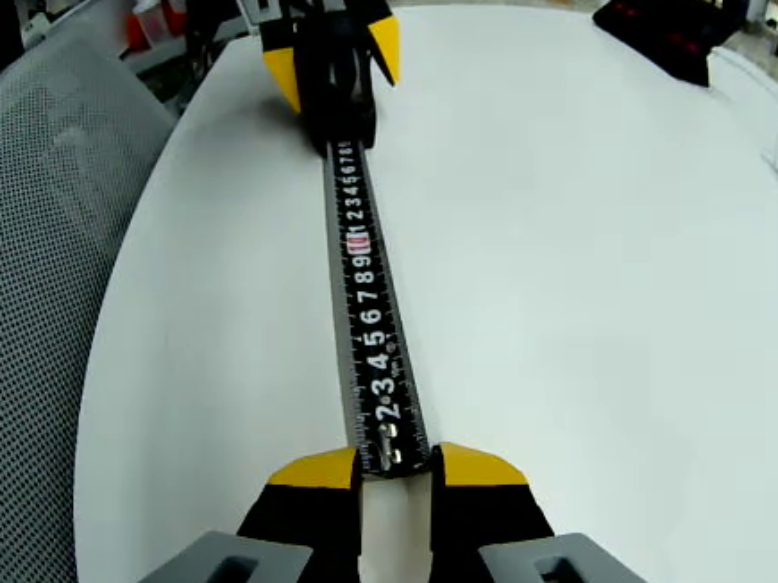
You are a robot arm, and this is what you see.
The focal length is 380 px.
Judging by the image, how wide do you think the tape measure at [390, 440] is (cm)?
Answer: Close to 2.6 cm.
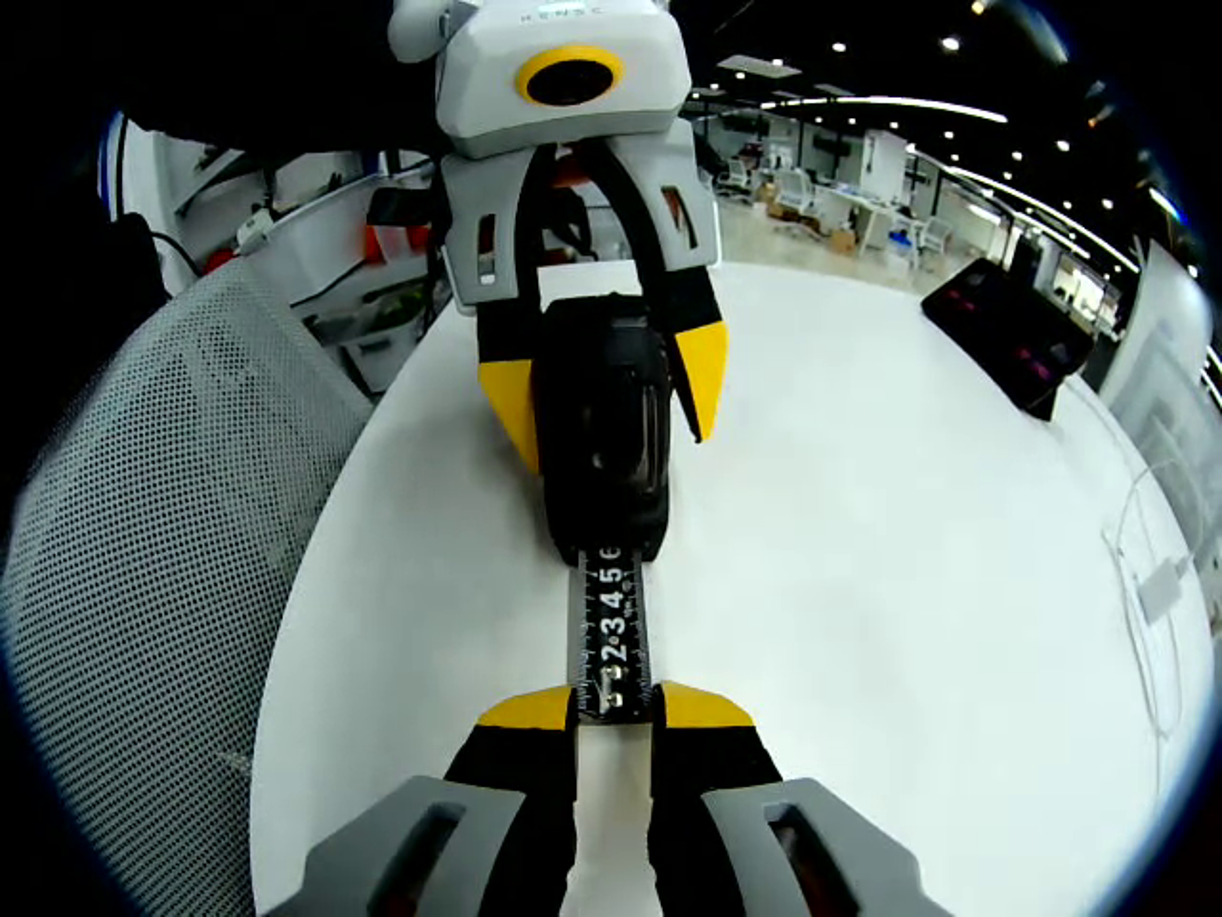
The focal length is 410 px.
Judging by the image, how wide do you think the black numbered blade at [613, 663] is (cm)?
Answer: Close to 2.2 cm.
